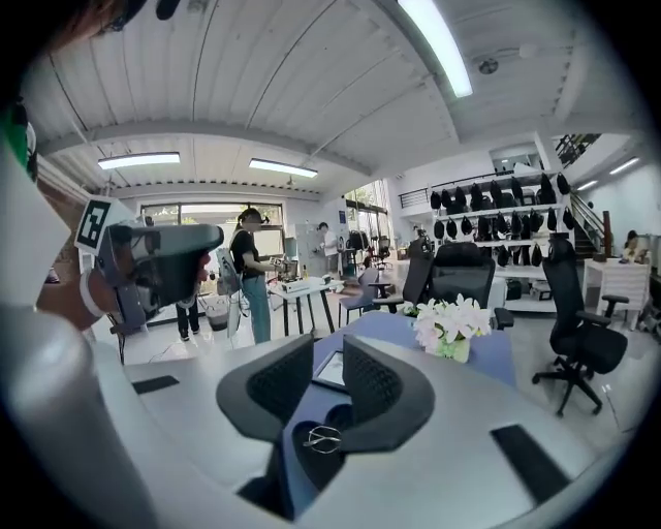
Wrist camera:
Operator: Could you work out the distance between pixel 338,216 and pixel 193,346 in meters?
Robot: 5.20 m
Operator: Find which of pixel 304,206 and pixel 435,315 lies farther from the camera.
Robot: pixel 304,206
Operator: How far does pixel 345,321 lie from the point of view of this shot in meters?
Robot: 2.33 m
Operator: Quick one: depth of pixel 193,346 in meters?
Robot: 1.77 m
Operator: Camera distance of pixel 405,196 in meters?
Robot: 6.23 m
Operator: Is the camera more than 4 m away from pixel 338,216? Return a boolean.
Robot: true
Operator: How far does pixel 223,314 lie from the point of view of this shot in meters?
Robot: 2.31 m
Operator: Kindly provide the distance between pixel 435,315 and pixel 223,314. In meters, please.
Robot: 2.96 m
